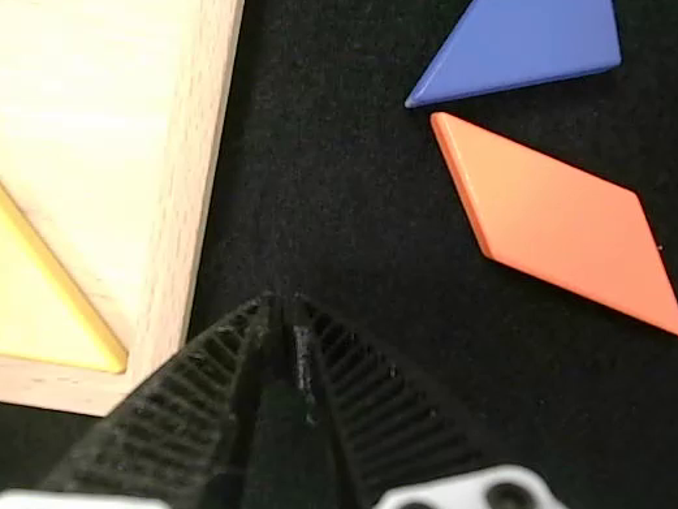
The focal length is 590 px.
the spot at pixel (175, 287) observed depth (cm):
13.5
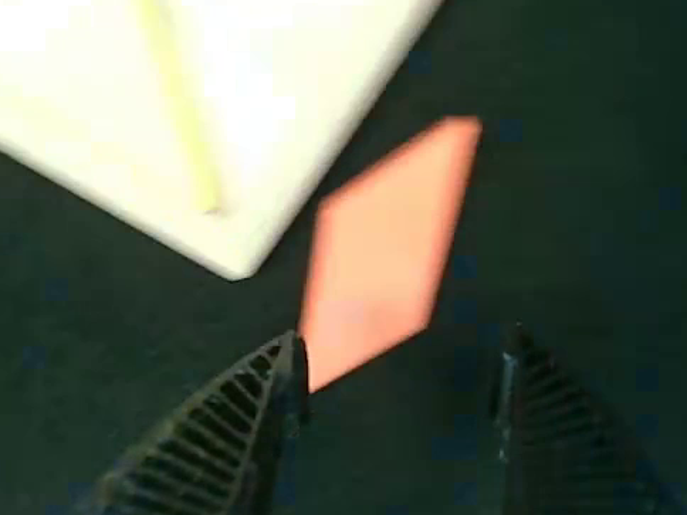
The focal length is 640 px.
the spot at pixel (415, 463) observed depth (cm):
17.4
